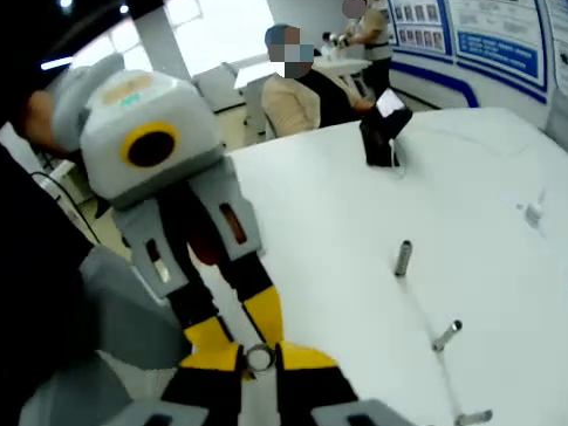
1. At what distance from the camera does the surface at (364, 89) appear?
78.5 in.
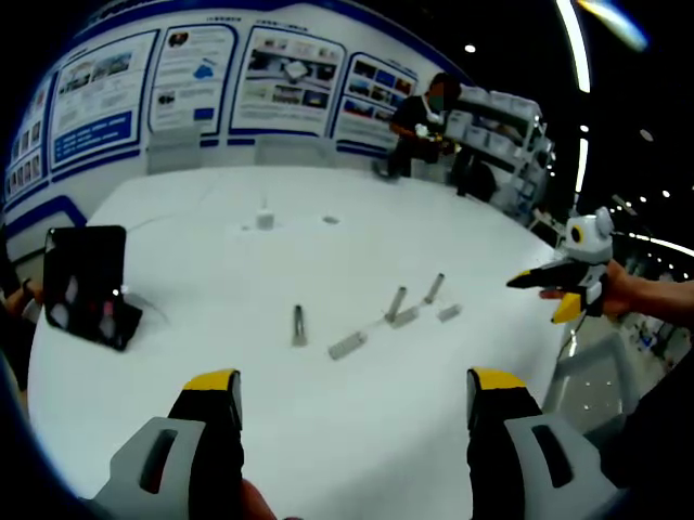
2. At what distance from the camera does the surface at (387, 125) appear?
90.5 in.
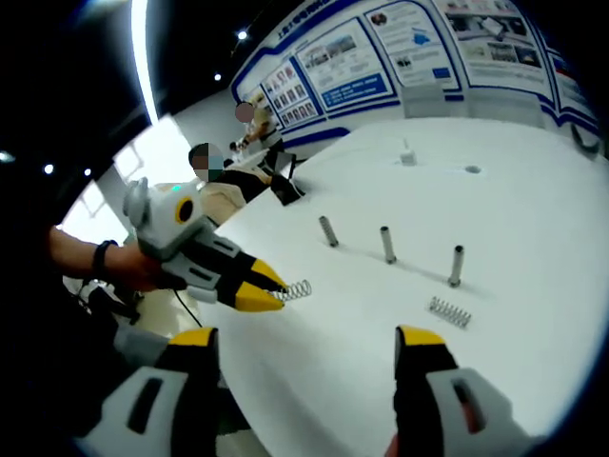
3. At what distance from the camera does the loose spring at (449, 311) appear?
6.4 in.
